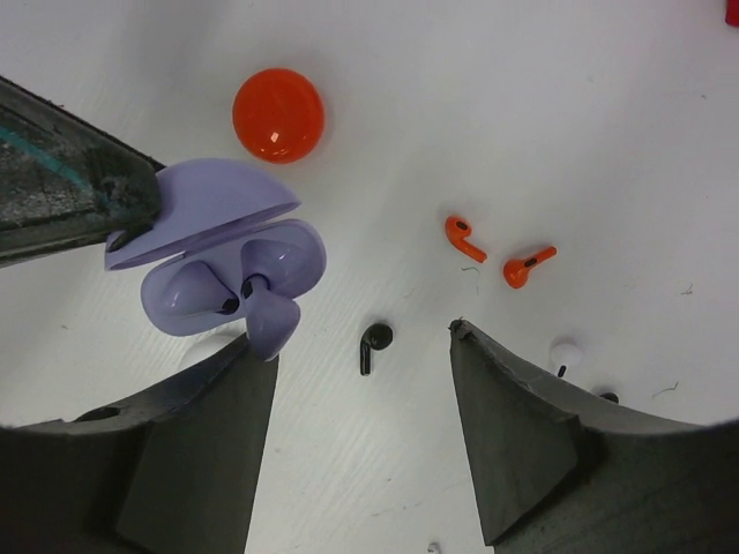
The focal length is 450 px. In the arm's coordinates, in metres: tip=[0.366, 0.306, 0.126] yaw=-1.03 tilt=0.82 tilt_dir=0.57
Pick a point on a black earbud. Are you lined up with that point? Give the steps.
Black earbud: pixel (378, 335)
Spot straight below the gripper: (371, 293)
Gap right in the picture ≈ 0.004 m
Gap up in the picture ≈ -0.023 m
Picture right, in the arm's axes = (cos(yaw), sin(yaw)) = (cos(-1.03), sin(-1.03)) = (0.515, -0.857)
Picture up, in the arm's axes = (-sin(yaw), cos(yaw)) = (0.857, 0.515)
Move = gap right × picture right + gap up × picture up = 0.004 × (0.515, -0.857) + (-0.023) × (0.857, 0.515) = (-0.018, -0.015) m
Goal = tip + move = (0.366, 0.306) + (-0.018, -0.015) = (0.348, 0.291) m
Distance to move = √((-0.018)² + (-0.015)²) = 0.023 m
Lined up (within 0.02 m)? 0.023 ≥ 0.02, so no
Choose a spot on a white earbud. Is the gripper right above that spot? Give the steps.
White earbud: pixel (566, 354)
Spot straight below the gripper: (371, 293)
Gap right in the picture ≈ 0.112 m
Gap up in the picture ≈ -0.036 m
Picture right, in the arm's axes = (cos(yaw), sin(yaw)) = (cos(-1.03), sin(-1.03)) = (0.515, -0.857)
Picture up, in the arm's axes = (-sin(yaw), cos(yaw)) = (0.857, 0.515)
Move = gap right × picture right + gap up × picture up = 0.112 × (0.515, -0.857) + (-0.036) × (0.857, 0.515) = (0.027, -0.115) m
Goal = tip + move = (0.366, 0.306) + (0.027, -0.115) = (0.393, 0.191) m
Distance to move = √(0.027² + (-0.115)²) = 0.118 m
Lined up (within 0.02 m)? 0.118 ≥ 0.02, so no
